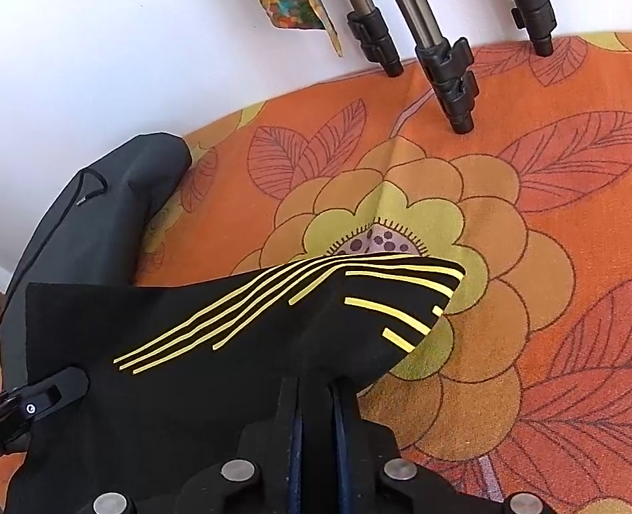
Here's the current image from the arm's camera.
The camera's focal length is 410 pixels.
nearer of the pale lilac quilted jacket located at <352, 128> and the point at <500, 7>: Can't see any pale lilac quilted jacket.
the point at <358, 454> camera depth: 83 millimeters.
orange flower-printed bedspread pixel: <609, 277>
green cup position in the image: Not in view.
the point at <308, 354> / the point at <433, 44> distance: 147 millimeters.
